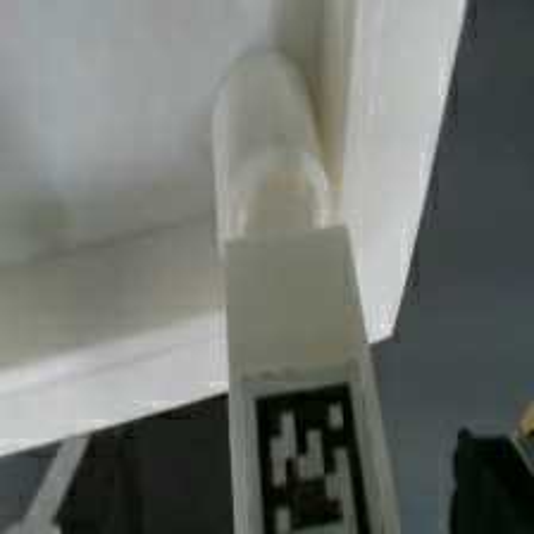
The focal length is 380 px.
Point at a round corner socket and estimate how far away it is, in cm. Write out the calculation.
Location: (268, 132)
Opposite edges: (216, 158), (316, 135)
Size in pixels = √((316 − 216)² + (158 − 135)²) = 103 px
Actual size ≈ 2.9 cm
Depth = focal length × actual size ÷ size in pixels = 380 × 2.9 ÷ 103 = 10.7 cm
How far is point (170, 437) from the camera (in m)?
0.209
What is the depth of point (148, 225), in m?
0.138
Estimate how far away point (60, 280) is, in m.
0.133
